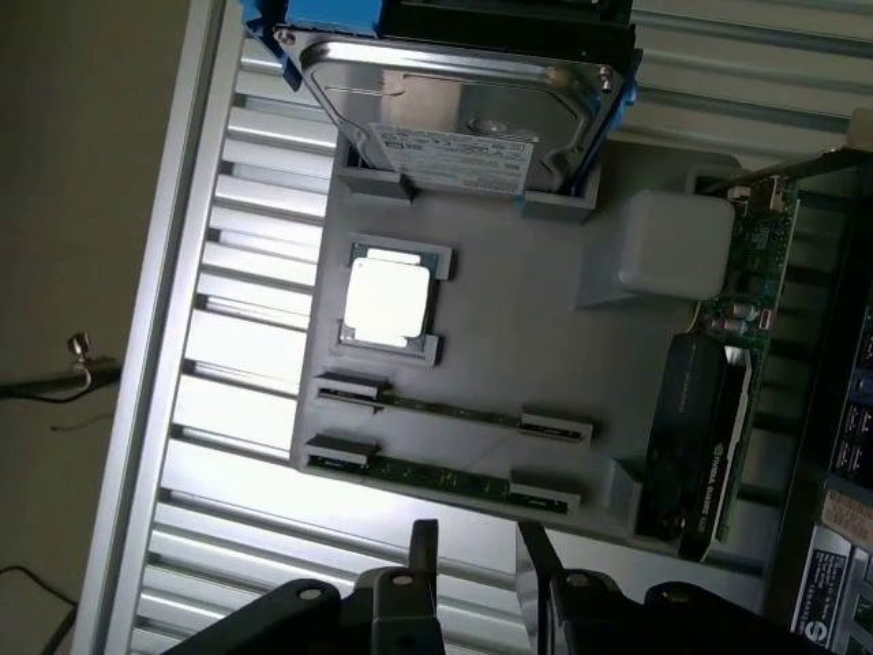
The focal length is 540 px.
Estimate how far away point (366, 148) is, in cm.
23.3
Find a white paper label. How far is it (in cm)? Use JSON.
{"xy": [457, 153], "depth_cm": 21.7}
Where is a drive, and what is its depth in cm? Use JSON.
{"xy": [452, 81], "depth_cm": 15.5}
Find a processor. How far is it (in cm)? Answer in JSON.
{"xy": [390, 299], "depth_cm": 28.4}
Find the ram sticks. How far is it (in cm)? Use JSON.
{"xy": [452, 410], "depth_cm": 29.0}
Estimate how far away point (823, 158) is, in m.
0.177
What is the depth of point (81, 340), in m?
0.526
